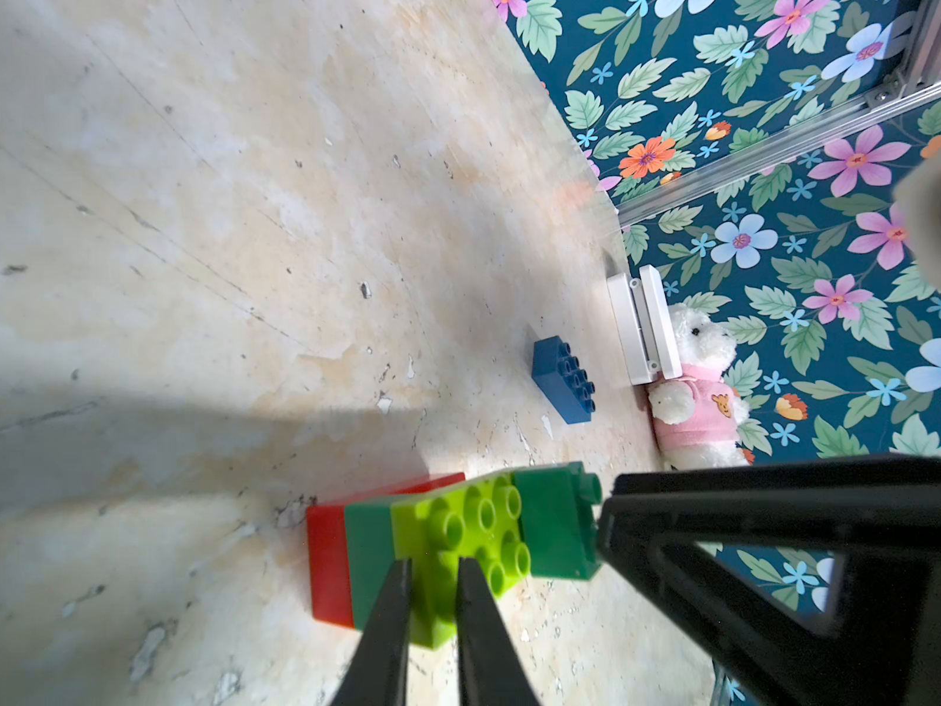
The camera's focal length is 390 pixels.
If objects were handed over in order from the top of the image to the bottom, which of the blue brick located at (558,373) or the lime-green studded plastic brick located at (460,520) would be handed over first?
=> the blue brick
With one ping from a sonar on the camera, would it pick up the echo off the blue brick located at (558,373) before the one off the lime-green studded plastic brick located at (460,520)?
=> no
Would a depth camera at this viewpoint give the lime-green studded plastic brick located at (460,520) a greater depth reading than the blue brick located at (558,373)?
=> no
